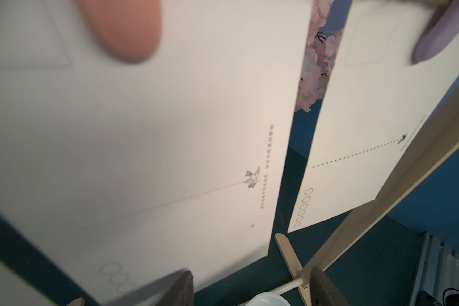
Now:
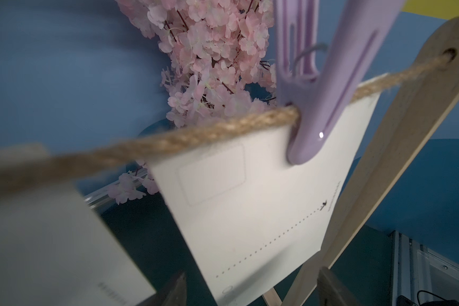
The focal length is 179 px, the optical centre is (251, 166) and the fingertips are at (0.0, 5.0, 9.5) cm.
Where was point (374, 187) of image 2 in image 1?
[444, 141]
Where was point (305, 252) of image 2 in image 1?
[361, 193]
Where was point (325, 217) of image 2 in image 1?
[396, 156]
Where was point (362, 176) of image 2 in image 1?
[439, 124]
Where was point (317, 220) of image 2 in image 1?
[390, 155]
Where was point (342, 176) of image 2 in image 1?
[430, 109]
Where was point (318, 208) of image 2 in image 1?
[398, 139]
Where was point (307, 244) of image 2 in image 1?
[371, 181]
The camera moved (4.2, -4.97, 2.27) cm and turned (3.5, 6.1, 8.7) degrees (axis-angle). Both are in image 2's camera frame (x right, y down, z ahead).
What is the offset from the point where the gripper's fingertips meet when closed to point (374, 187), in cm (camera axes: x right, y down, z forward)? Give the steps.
Match in image 1: (444, 141)
Lens distortion: small
Without the rotation = (444, 141) rotated by (-3.5, -6.1, -8.7) degrees = (401, 129)
Shift in y = 129 - 187 = -58 px
Pixels from centre = 129 - 166 = -37 px
Depth = (focal length * move down - pixels from centre * move ahead) / shift = (179 * (-4.97) - (-37) * 2.27) / (-58) = (-889.63 - (-83.99)) / (-58) = -805.64 / (-58) = 13.9 cm
Right of the camera = (x - centre x) * depth / focal length = (374 - 251) * 13.9 / 179 = 9.6 cm
Down from the camera = (y - centre y) * depth / focal length = (187 - 166) * 13.9 / 179 = 1.6 cm
Offset = (right, down, depth) - fingertips = (9.6, 1.6, 13.9) - (0.0, 5.0, 9.5) = (9.6, -3.4, 4.4) cm
Is that point where the fingertips would close? no
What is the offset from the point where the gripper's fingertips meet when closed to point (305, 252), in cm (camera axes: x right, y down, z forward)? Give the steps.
Match in image 1: (361, 193)
Lens distortion: small
Without the rotation = (361, 193) rotated by (-3.5, -6.1, -8.7) degrees = (340, 188)
Shift in y = 188 - 252 = -64 px
Pixels from centre = 188 - 166 = 22 px
Depth = (focal length * move down - pixels from centre * move ahead) / shift = (179 * (-4.97) - 22 * 2.27) / (-64) = (-889.63 - 49.94) / (-64) = -939.57 / (-64) = 14.7 cm
Right of the camera ≈ 4.4 cm
Down from the camera ≈ 6.6 cm
Offset = (right, down, depth) - fingertips = (4.4, 6.6, 14.7) - (0.0, 5.0, 9.5) = (4.4, 1.6, 5.2) cm
Is that point where the fingertips would close? no
